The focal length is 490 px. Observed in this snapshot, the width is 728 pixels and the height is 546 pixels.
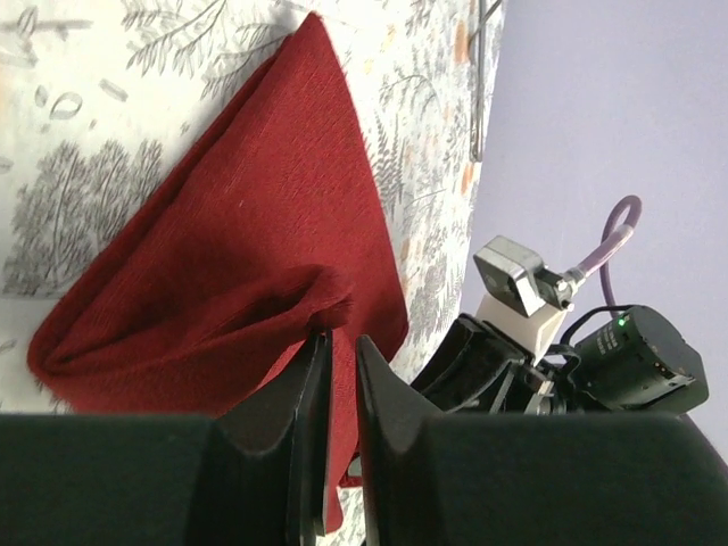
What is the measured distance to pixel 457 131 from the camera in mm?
522

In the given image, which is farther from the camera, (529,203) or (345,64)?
(529,203)

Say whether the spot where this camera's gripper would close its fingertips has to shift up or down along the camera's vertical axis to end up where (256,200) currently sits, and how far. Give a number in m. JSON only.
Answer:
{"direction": "up", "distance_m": 0.046}

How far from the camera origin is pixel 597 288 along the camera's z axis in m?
0.725

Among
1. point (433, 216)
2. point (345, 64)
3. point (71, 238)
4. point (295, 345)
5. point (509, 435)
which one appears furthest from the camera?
point (433, 216)

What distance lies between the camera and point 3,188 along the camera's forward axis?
0.104 m

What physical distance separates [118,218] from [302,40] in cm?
9.9

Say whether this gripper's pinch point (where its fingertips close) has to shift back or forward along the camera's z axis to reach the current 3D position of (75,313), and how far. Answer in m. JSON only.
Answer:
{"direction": "back", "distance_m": 0.025}

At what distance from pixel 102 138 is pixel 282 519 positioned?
0.110 meters

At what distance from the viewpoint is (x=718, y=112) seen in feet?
2.131

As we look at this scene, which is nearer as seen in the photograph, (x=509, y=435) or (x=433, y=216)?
(x=509, y=435)

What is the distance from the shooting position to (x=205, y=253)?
15.7cm

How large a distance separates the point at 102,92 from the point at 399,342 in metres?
0.279

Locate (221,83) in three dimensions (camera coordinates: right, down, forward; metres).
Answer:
(-0.049, -0.064, 0.164)

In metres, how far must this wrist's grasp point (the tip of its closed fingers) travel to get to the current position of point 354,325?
0.150

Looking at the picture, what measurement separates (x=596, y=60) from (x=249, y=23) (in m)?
0.668

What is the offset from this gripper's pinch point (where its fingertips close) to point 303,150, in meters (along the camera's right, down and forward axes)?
(-0.017, -0.069, 0.046)

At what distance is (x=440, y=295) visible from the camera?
1.956 ft

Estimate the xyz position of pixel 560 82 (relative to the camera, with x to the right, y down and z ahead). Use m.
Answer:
(0.282, -0.275, 0.713)

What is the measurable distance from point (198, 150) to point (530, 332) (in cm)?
23.5

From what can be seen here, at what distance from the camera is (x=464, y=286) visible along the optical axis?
0.785m

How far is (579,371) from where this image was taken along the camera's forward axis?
0.342m

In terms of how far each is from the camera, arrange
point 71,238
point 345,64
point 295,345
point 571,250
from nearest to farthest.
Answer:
point 71,238, point 295,345, point 345,64, point 571,250

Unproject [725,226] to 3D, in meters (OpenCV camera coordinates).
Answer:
(0.483, -0.062, 0.665)

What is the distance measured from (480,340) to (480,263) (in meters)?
0.050

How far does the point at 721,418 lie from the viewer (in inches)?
27.41

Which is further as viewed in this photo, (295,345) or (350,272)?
(350,272)
